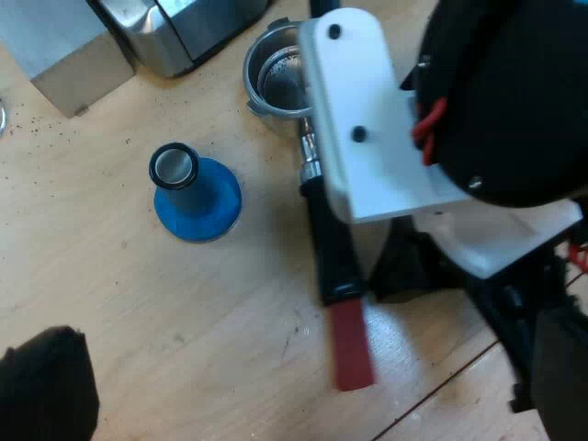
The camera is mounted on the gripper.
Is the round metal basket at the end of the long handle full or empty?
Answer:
The metal basket looks empty.
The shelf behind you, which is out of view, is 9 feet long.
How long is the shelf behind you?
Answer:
The shelf behind me is 9 feet long.
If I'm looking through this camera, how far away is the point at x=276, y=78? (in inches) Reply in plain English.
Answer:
It's roughly 13.1 inches from the lens.
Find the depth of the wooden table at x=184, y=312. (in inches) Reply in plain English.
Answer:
Its depth is about 12.8 inches.
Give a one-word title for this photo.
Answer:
Coffee
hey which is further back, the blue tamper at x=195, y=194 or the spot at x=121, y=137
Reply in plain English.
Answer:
It's the spot at x=121, y=137.
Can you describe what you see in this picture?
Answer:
A wooden surface holds a blue tamper-like tool, a metal portafilter with a black and red handle, and some silver metal items, with white and black robotic hardware on the right.
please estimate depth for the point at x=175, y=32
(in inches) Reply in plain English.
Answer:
It's 12.3 inches away.
